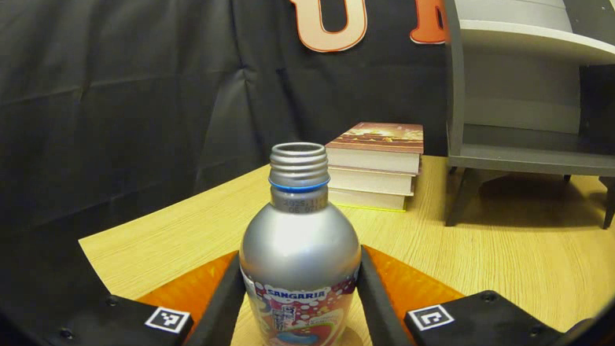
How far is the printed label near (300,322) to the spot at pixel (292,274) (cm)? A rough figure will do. approximately 4 centimeters
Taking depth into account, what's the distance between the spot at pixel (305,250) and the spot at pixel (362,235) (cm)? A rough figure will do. approximately 31 centimeters
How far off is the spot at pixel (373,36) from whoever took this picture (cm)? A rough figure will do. approximately 65 centimeters
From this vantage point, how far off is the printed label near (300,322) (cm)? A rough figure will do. approximately 11 centimeters
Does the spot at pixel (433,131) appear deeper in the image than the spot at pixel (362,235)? yes
